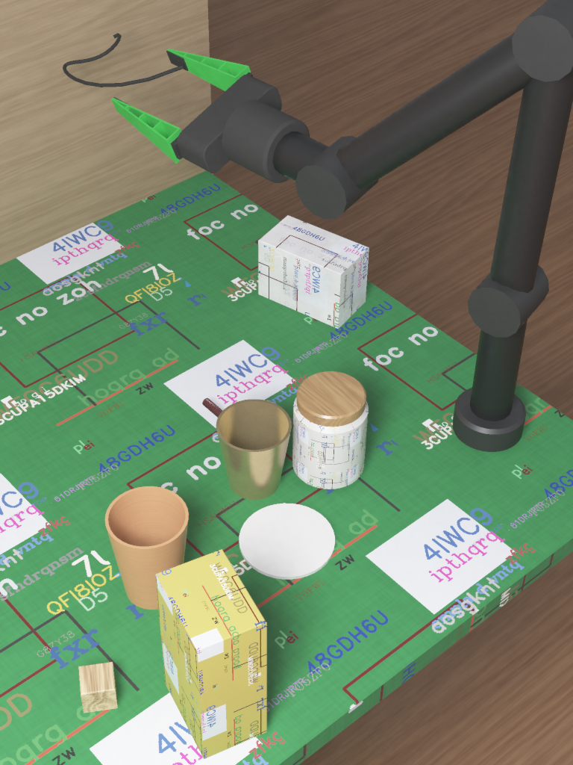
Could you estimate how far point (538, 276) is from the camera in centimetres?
131.8

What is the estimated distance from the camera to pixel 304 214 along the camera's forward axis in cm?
283.2

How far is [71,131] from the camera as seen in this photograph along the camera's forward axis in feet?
5.357

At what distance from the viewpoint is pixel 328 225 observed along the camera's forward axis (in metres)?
2.800

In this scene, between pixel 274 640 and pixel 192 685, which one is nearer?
pixel 192 685

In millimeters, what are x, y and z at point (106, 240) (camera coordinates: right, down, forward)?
(-237, -187, 1711)

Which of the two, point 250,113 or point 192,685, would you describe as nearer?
point 192,685

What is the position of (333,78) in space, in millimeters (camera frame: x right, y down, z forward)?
(117, -763, 3264)

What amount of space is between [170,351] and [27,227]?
0.278m

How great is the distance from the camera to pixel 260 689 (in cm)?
111.8

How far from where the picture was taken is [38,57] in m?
1.539

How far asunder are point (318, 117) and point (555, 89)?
6.659 feet

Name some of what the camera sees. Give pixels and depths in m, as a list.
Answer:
- coaster (286,541): 1.329 m
- cup (254,434): 1.390 m

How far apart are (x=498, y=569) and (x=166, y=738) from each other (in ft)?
1.233

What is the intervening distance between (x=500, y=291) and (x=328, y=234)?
348 millimetres

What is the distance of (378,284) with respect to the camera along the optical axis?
8.704ft

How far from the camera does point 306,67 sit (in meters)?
3.302

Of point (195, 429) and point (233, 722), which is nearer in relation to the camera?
point (233, 722)
